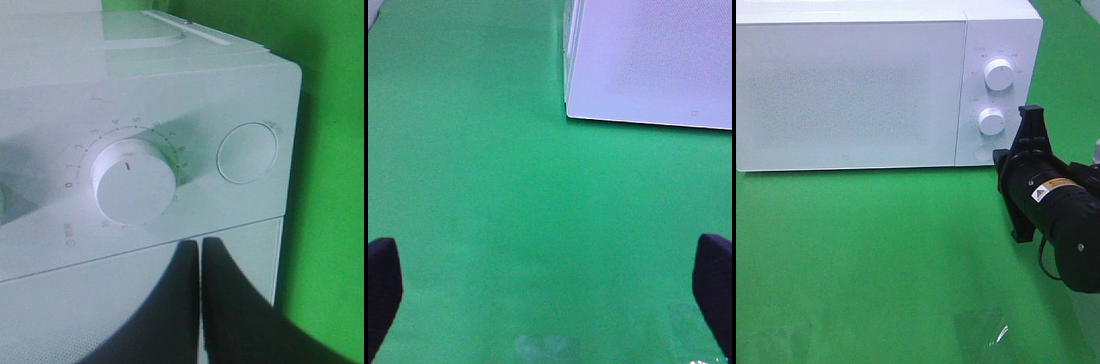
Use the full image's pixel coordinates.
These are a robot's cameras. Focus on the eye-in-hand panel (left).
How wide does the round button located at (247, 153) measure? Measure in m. About 0.034 m, judging by the image.
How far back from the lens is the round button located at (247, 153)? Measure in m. Roughly 0.195 m.
